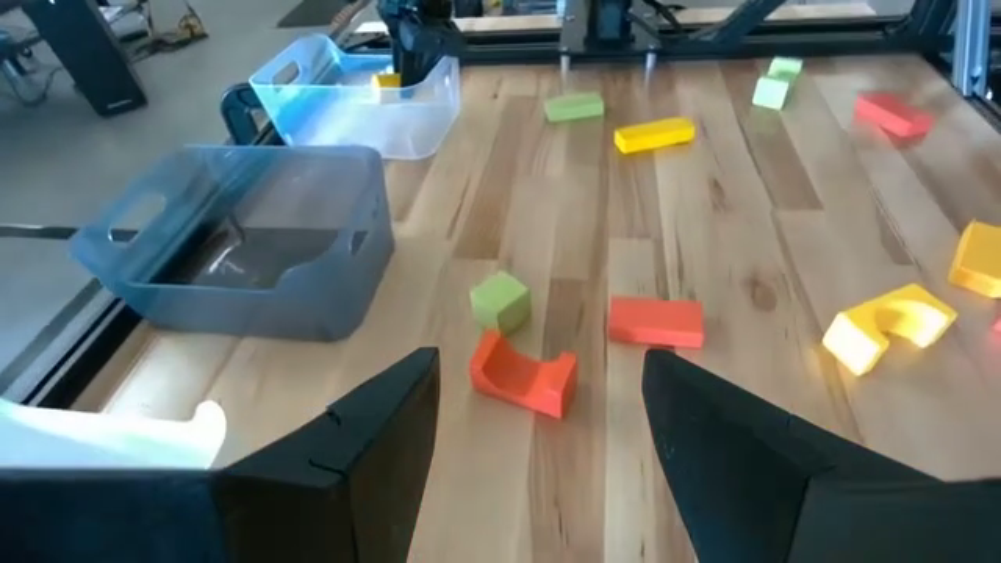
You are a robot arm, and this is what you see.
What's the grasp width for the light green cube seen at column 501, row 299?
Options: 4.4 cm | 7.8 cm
4.4 cm
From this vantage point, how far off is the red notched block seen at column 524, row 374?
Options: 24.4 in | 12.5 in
12.5 in
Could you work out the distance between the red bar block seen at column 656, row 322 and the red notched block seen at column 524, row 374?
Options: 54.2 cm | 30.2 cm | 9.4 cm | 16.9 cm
9.4 cm
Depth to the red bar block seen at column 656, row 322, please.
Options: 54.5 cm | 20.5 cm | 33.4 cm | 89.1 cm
33.4 cm
